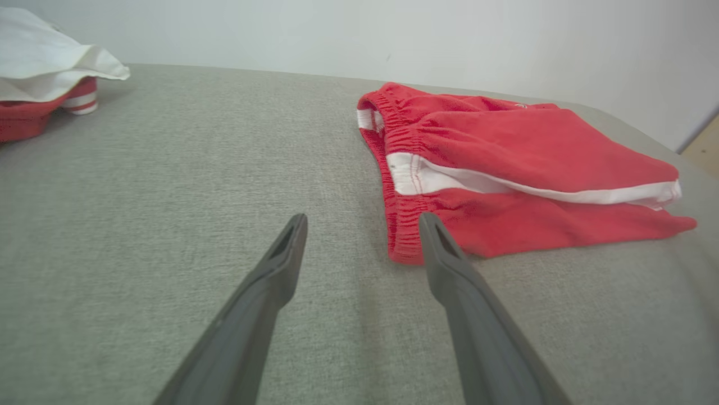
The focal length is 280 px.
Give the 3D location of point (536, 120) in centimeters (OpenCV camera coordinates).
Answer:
(16.0, -8.7, 24.4)

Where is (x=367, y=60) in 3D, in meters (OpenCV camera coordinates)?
(0.015, -0.334, 0.581)

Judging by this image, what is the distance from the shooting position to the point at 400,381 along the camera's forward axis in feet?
0.453

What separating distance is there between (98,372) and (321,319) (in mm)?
105

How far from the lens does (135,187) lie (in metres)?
0.182

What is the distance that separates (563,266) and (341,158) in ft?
0.634

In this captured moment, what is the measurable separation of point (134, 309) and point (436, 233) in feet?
0.502

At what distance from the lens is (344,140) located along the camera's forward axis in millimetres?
254

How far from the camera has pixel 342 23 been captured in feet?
1.730

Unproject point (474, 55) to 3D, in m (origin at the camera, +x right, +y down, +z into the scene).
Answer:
(0.264, -0.368, 0.616)

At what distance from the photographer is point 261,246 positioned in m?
0.168

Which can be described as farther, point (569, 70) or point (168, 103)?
point (569, 70)

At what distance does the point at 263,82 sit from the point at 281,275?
1.062ft

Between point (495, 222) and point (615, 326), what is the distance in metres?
0.111

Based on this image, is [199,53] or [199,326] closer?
[199,326]

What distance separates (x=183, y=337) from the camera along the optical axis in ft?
0.431

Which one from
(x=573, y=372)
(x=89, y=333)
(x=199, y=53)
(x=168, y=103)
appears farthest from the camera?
(x=199, y=53)

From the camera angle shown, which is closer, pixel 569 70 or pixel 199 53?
pixel 199 53

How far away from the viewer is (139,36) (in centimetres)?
47.3

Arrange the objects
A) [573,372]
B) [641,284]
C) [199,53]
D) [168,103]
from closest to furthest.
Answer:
[573,372]
[641,284]
[168,103]
[199,53]

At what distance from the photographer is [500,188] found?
176 mm

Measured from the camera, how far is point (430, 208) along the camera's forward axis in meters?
0.154

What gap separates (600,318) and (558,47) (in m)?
0.730
